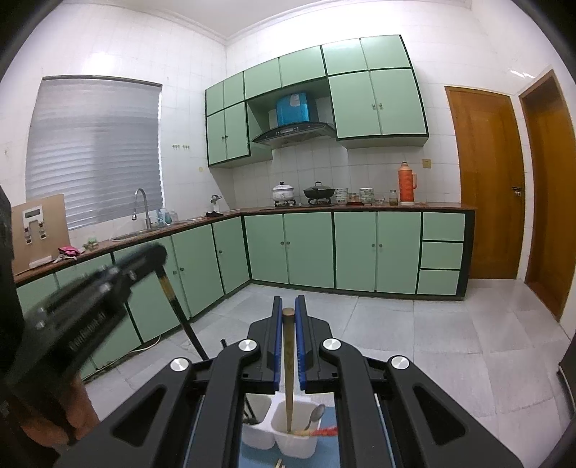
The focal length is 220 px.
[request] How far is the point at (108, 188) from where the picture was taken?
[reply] 1.36 m
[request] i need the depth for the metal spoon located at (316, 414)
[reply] 0.26 m
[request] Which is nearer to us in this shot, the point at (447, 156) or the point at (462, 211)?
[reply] the point at (462, 211)
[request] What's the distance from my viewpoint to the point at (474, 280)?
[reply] 1.67 m
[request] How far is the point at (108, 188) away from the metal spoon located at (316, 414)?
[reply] 2.05 m
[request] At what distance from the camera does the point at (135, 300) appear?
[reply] 1.19 m
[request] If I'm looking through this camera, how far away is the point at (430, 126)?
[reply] 1.61 m
